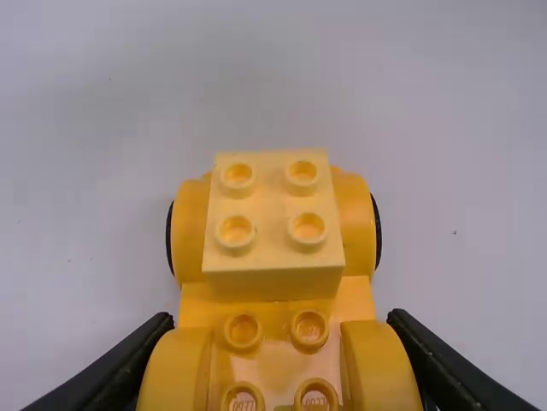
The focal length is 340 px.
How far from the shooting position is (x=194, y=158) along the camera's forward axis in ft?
0.479

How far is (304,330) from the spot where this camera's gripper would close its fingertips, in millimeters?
15

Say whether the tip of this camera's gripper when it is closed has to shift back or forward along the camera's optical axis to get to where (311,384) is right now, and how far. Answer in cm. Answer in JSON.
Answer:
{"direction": "back", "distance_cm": 2.2}

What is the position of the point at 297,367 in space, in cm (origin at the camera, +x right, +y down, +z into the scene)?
(0.4, 3.7, 7.8)

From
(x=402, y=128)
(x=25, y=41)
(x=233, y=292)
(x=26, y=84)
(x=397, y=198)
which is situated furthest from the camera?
(x=25, y=41)

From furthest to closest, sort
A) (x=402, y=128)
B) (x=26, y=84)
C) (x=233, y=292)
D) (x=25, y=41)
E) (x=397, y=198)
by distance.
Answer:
(x=25, y=41) > (x=26, y=84) > (x=402, y=128) > (x=397, y=198) > (x=233, y=292)

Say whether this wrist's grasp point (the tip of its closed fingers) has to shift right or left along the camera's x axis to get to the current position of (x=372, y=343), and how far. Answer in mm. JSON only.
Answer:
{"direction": "right", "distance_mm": 20}

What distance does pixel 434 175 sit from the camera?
14.0 centimetres

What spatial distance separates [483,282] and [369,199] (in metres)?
0.055

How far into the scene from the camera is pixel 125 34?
20.8 cm

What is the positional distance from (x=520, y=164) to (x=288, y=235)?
0.126 metres

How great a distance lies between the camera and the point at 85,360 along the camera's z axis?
0.098 metres

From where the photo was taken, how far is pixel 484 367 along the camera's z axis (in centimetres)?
9.7

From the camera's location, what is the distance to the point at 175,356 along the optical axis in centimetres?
7.2

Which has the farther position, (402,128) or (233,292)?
(402,128)

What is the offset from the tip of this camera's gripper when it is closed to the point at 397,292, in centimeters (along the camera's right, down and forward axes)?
(3.8, -0.7, 1.6)

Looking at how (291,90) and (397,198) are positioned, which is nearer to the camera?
(397,198)

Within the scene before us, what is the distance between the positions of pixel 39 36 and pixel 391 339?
260 mm

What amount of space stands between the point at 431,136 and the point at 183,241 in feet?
0.403

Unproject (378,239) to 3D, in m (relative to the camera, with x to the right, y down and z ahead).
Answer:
(0.028, 0.009, 0.095)

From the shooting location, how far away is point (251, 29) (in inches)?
8.30

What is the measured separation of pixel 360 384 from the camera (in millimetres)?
67

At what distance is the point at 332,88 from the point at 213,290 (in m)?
0.132

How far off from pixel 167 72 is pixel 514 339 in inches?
7.72

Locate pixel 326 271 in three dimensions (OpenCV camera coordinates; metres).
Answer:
(0.010, 0.014, 0.076)

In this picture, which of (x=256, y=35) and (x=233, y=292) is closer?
(x=233, y=292)

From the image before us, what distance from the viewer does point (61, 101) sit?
0.556 ft
